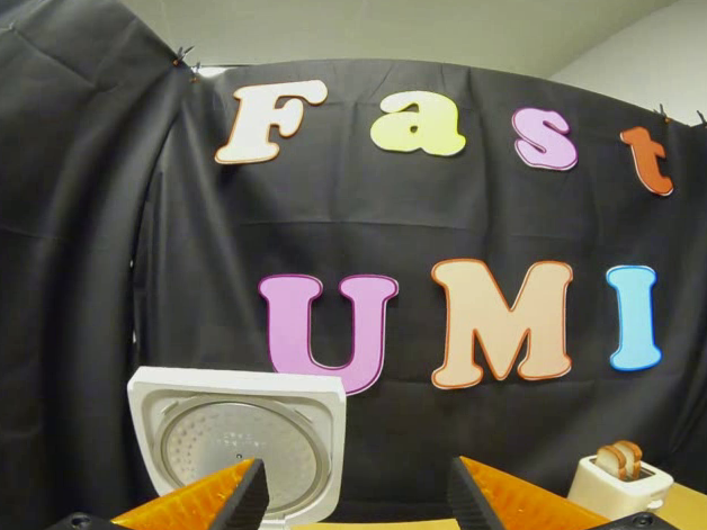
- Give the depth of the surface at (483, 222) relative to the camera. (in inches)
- 29.9 inches.
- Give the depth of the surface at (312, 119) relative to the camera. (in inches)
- 34.5 inches.
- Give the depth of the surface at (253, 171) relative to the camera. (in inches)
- 33.4 inches.
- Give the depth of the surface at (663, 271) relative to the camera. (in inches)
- 27.4 inches.
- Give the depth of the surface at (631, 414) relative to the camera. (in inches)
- 24.0 inches.
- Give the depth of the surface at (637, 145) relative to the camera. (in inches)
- 31.8 inches.
